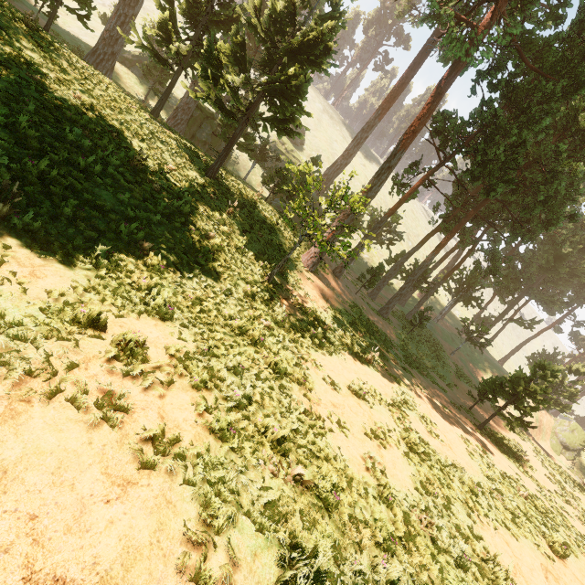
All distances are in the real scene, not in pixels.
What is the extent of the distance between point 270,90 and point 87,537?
16024 mm

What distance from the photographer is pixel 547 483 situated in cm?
1908

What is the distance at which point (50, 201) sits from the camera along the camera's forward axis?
7133 mm

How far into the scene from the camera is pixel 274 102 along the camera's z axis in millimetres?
14336

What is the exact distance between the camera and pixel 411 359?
79.5 feet

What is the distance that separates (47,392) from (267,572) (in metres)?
3.59

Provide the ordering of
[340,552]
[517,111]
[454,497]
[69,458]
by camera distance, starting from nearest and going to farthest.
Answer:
[69,458], [340,552], [454,497], [517,111]

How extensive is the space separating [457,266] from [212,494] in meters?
36.0

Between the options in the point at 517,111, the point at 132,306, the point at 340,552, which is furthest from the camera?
the point at 517,111

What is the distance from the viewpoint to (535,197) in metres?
24.7

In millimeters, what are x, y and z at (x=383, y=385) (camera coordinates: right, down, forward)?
(3989, 4069, 12828)

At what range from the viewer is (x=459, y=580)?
5656 millimetres

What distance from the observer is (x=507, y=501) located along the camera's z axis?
10133mm

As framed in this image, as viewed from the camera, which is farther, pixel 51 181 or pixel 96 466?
pixel 51 181

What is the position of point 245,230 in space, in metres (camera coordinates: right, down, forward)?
(-2.37, -3.11, 14.75)

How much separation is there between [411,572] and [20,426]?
638 cm

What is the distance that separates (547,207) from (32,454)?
33.6m

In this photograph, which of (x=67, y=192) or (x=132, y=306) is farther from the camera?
(x=67, y=192)

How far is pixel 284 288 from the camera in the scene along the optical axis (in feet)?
46.0

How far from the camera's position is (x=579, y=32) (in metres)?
18.4

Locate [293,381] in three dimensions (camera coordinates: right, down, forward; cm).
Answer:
(4, 252, 826)

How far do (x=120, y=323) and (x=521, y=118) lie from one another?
25025mm

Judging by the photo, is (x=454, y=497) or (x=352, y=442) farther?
(x=454, y=497)
